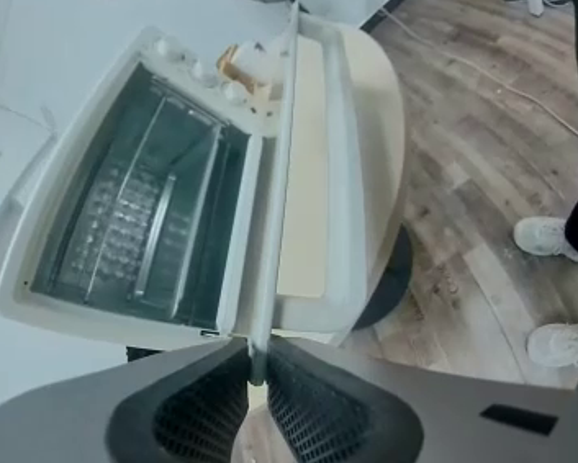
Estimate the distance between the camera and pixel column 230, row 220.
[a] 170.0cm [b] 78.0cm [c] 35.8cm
[c] 35.8cm
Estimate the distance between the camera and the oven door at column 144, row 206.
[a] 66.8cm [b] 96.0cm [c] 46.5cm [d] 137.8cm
[c] 46.5cm
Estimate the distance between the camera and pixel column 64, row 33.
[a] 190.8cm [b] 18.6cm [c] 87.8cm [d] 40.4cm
[c] 87.8cm
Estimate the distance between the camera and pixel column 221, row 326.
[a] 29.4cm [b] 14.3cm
[a] 29.4cm
